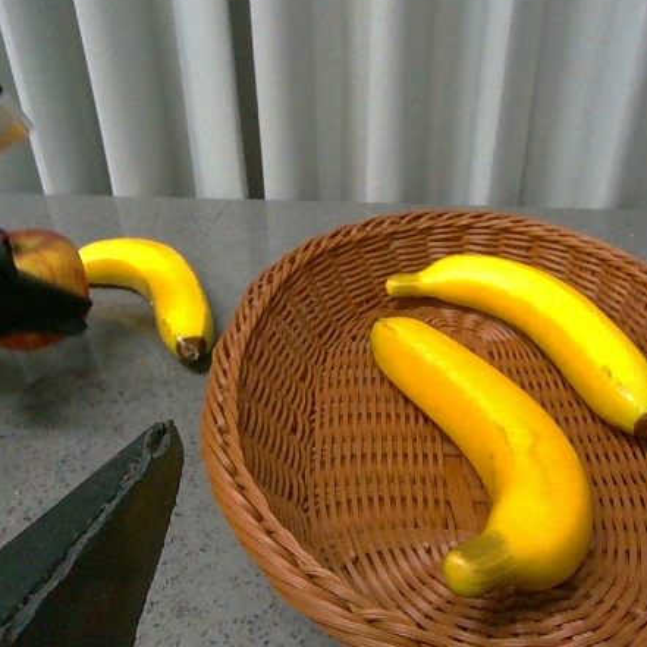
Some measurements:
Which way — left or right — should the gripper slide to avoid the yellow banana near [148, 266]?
Right.
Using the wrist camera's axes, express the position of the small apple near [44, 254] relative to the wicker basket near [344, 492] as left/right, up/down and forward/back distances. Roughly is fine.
18 centimetres left, 11 centimetres up, 7 centimetres forward.
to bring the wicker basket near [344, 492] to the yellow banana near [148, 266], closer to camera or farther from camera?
Farther.
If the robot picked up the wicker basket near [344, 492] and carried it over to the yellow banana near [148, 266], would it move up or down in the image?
Up.
